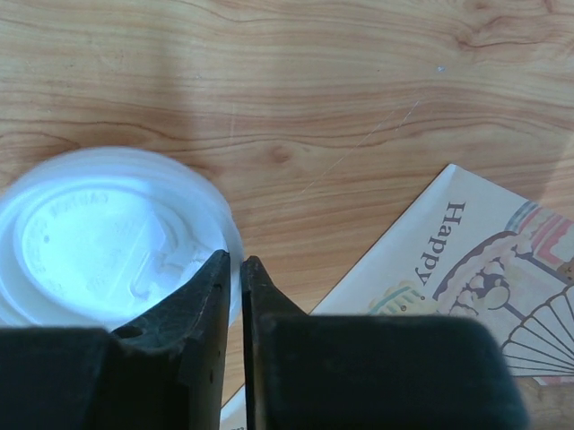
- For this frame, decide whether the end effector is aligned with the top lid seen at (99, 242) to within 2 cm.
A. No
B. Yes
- A
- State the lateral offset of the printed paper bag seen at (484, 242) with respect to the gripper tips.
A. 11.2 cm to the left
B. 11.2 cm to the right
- B
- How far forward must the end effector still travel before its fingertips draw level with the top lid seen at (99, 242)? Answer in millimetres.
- 6 mm
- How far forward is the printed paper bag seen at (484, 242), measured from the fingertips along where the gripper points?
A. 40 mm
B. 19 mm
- B
